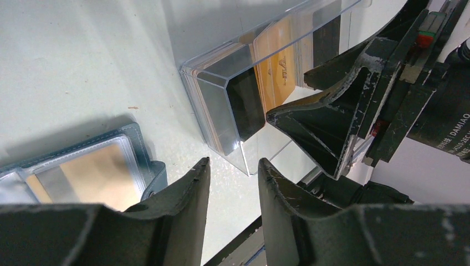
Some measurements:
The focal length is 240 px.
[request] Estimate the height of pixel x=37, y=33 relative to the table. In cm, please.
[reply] 0.0 cm
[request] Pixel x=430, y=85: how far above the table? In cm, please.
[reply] 15.6 cm
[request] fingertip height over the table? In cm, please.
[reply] 8.4 cm
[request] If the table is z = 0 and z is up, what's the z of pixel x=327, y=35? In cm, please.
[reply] 3.3 cm
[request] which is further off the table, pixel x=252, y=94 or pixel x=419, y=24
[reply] pixel x=419, y=24
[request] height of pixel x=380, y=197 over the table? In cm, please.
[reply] 11.1 cm
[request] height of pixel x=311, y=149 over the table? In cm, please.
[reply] 9.5 cm
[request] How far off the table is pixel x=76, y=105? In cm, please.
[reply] 0.0 cm
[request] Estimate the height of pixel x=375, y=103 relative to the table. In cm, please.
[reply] 14.0 cm
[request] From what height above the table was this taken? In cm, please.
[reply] 17.8 cm
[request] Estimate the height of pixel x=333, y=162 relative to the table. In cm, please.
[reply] 11.5 cm
